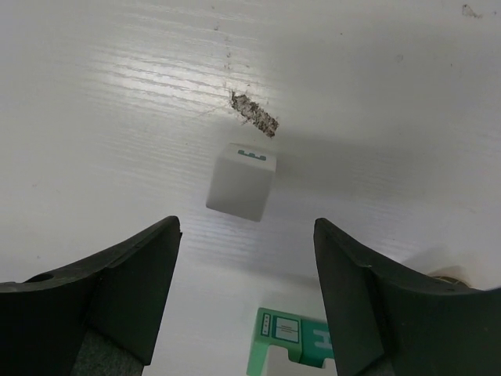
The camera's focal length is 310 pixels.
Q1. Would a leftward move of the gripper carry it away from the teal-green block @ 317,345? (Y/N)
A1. Y.

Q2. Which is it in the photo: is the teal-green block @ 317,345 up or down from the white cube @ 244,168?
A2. Down.

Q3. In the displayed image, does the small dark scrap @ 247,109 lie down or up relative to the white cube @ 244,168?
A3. Up.

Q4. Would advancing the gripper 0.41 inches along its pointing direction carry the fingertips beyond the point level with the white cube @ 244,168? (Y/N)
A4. N.

